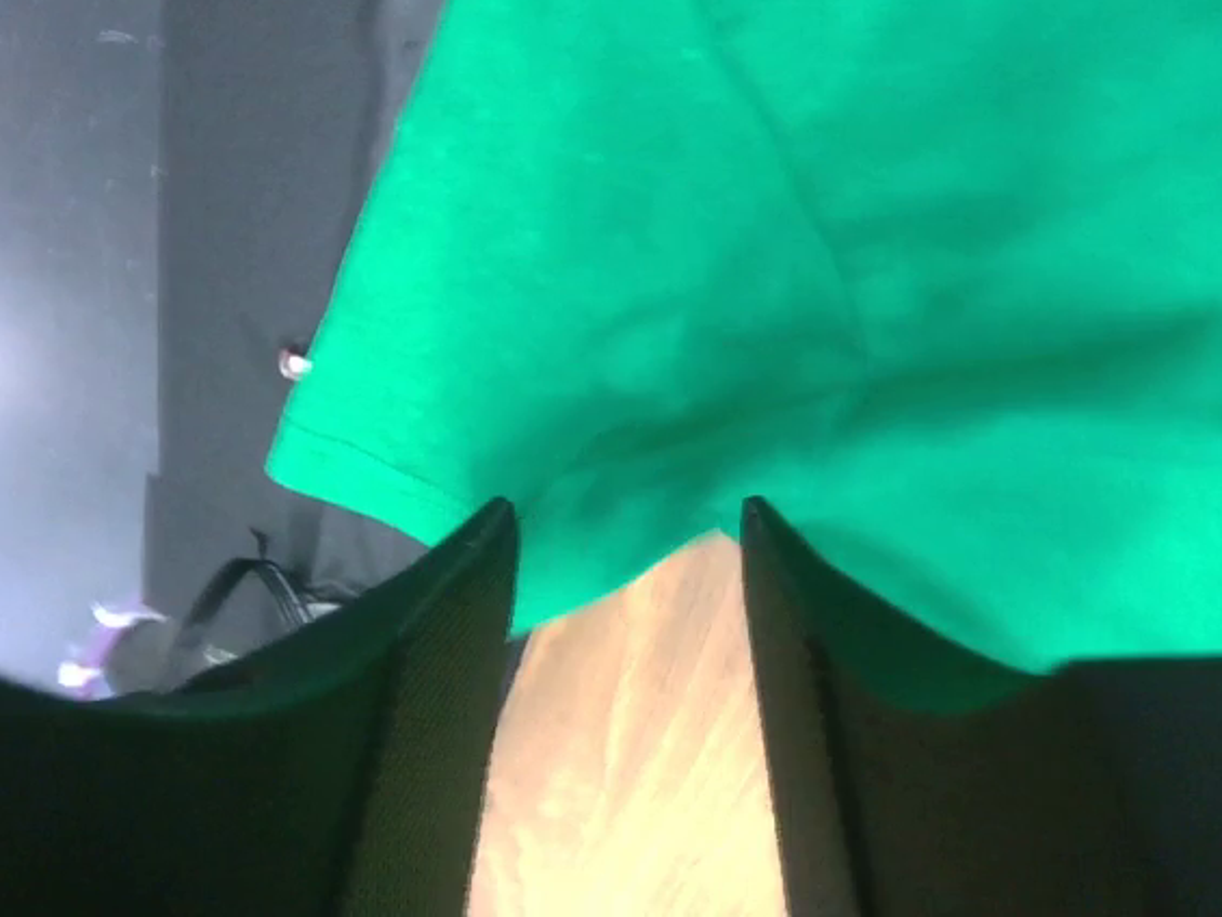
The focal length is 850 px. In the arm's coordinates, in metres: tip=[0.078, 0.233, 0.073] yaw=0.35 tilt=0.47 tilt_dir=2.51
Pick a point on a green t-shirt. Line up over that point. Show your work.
Green t-shirt: pixel (900, 208)
Going straight down, the gripper lands at: (701, 373)
Offset right in the picture ≈ 0.040 m
Offset up in the picture ≈ 0.042 m
Picture right, in the arm's axes = (cos(yaw), sin(yaw)) = (cos(0.35), sin(0.35)) = (0.939, 0.343)
Picture up, in the arm's axes = (-sin(yaw), cos(yaw)) = (-0.343, 0.939)
Move = offset right × picture right + offset up × picture up = 0.040 × (0.939, 0.343) + 0.042 × (-0.343, 0.939) = (0.023, 0.053) m
Target = tip + move = (0.078, 0.233) + (0.023, 0.053) = (0.101, 0.286) m
Distance to move = √(0.023² + 0.053²) = 0.058 m
Lined up before the move (within 0.02 m)? 0.058 ≥ 0.02, so no
